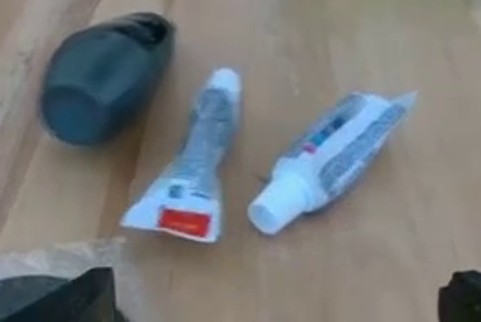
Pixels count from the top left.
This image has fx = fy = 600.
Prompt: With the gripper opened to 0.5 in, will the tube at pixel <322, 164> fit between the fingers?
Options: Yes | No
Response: No

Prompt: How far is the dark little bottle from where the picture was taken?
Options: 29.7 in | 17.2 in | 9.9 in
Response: 9.9 in

